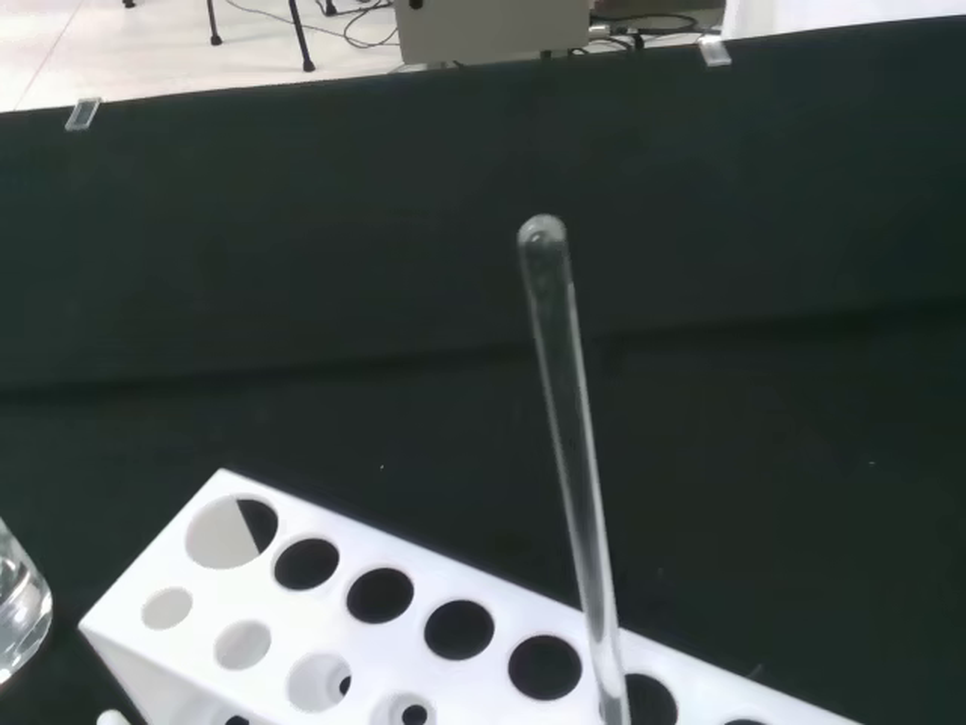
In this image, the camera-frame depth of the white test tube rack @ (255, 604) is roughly 11 inches.
